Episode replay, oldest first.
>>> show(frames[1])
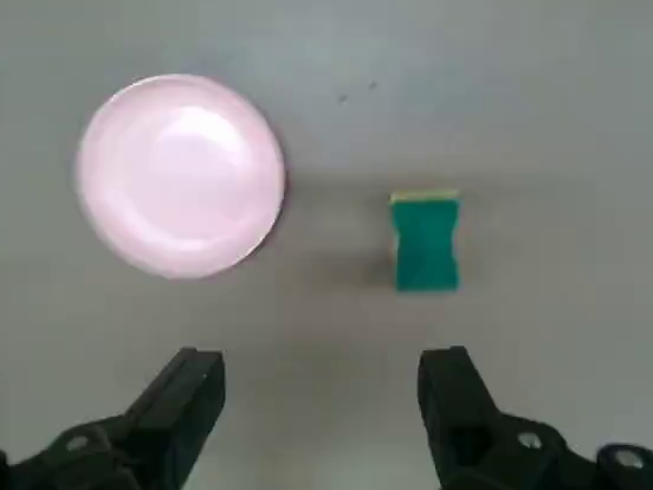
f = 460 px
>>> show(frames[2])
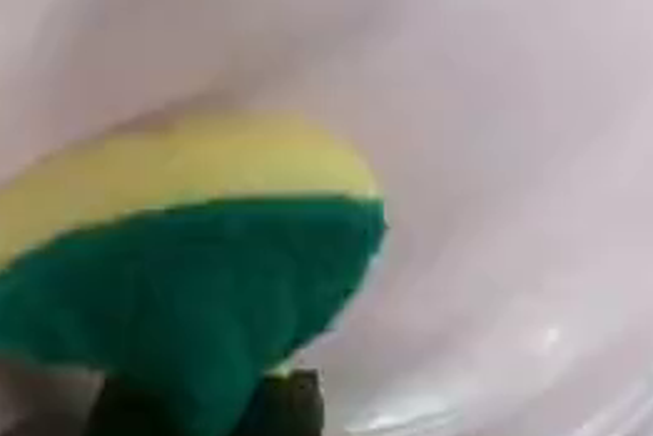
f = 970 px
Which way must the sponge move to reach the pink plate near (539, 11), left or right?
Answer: right
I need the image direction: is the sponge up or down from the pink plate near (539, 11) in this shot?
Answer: down
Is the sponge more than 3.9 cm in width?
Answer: yes
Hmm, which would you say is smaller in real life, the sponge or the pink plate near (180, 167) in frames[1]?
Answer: sponge
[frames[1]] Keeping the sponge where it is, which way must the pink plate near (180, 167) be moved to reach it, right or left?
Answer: right
